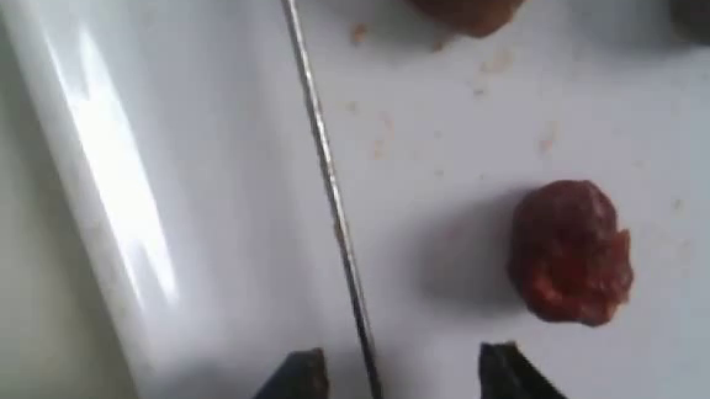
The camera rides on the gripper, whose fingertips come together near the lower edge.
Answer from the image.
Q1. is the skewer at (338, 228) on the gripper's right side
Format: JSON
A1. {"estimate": false}

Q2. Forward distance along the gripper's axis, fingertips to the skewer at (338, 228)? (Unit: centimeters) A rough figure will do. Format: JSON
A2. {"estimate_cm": 2}

